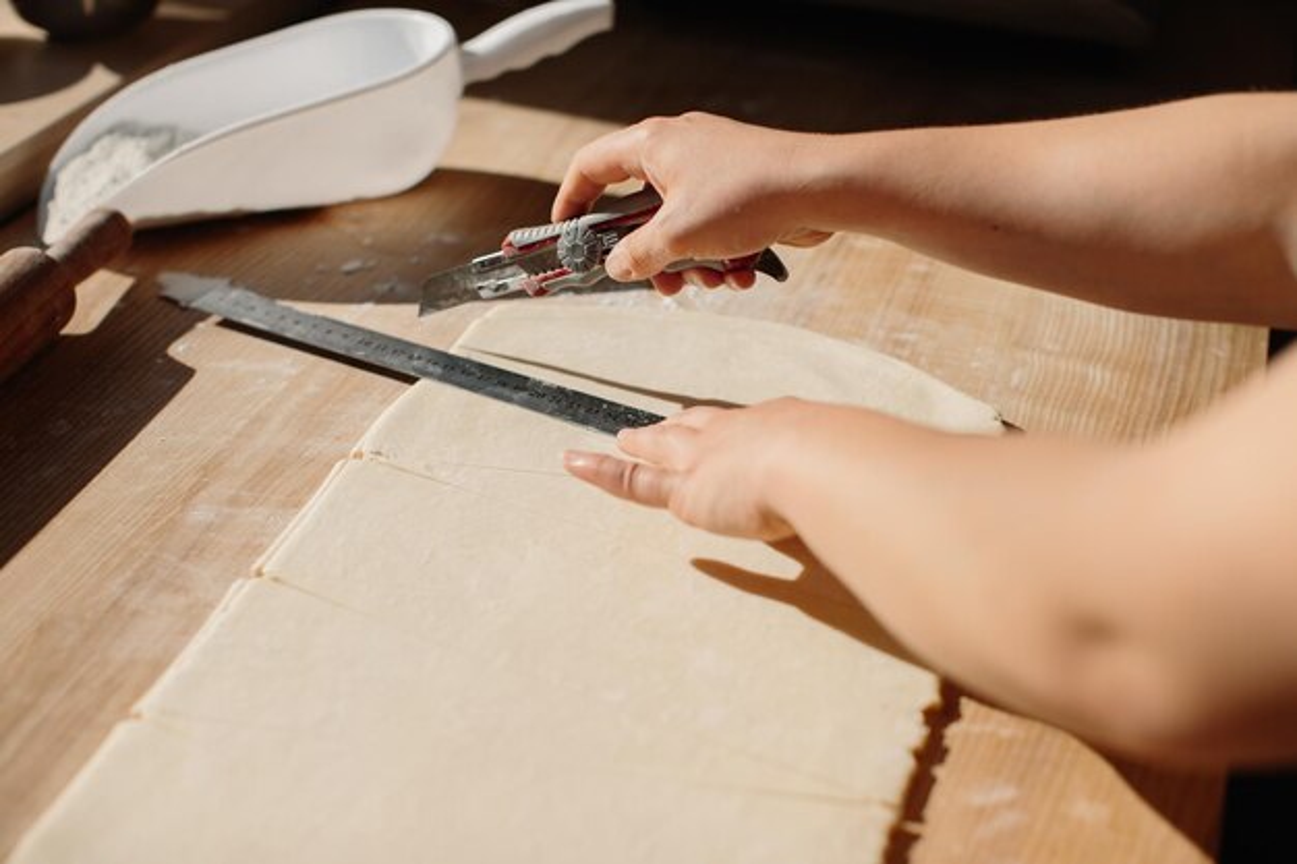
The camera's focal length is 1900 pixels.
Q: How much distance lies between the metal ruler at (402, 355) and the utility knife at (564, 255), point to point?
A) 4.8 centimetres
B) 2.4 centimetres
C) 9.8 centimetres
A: C) 9.8 centimetres
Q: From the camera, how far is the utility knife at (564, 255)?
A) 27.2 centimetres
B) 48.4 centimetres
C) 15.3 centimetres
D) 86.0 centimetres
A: D) 86.0 centimetres
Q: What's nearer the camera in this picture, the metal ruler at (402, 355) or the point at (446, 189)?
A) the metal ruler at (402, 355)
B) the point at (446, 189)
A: A) the metal ruler at (402, 355)
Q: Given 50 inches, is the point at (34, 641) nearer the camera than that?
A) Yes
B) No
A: A) Yes
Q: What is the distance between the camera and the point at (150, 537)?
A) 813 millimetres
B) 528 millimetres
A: A) 813 millimetres
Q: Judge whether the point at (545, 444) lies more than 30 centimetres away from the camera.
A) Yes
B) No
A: A) Yes
